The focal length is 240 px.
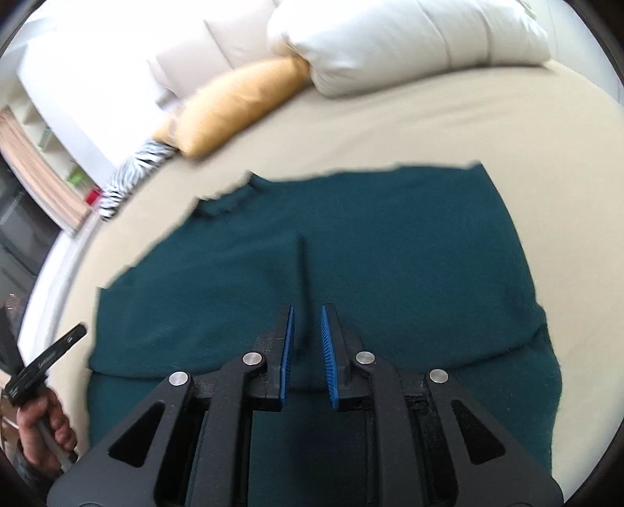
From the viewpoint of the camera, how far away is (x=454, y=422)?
0.145 ft

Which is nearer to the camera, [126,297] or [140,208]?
[126,297]

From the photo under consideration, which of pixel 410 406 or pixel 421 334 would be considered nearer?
pixel 410 406

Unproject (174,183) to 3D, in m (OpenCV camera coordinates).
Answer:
(-0.271, -0.139, 0.434)

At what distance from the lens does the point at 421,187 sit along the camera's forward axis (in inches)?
6.86

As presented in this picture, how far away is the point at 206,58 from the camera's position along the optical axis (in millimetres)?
1068

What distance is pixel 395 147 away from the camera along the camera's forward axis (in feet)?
0.722

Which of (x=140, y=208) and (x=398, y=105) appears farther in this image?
(x=140, y=208)

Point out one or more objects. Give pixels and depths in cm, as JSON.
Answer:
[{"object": "sweater", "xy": [477, 260], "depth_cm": 12.2}]

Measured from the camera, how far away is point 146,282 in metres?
0.257

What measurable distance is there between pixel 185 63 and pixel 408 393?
1.834 metres

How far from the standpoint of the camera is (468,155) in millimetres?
175

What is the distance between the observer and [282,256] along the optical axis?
0.191m

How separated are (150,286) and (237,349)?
6.64 inches

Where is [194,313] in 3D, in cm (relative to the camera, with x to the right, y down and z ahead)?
(-9.9, 5.6, 19.5)

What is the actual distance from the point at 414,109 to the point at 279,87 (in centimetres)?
32.9

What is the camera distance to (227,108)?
40.2 cm

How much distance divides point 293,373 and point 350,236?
0.104 m
